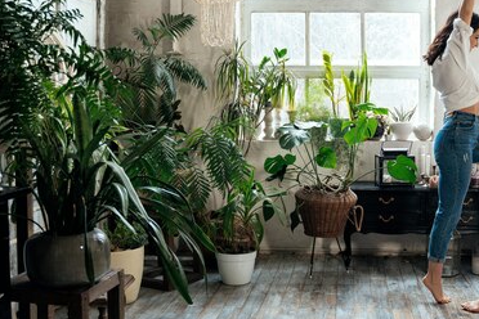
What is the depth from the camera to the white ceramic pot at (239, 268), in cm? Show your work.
Opposite edges: (216, 256), (257, 256)
Real size parallel to the image plane ≈ 26.3 cm
Size in the image = 257 - 216 = 41 px
Focal length ≈ 690 px
Depth = focal length · real size / size in the image = 690 · 26.3 / 41 = 442.6 cm
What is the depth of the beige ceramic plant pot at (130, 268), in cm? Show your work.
Opposite edges: (128, 249), (128, 304)
Real size parallel to the image plane ≈ 32.1 cm
Size in the image = 304 - 249 = 55 px
Depth = focal length · real size / size in the image = 690 · 32.1 / 55 = 402.7 cm
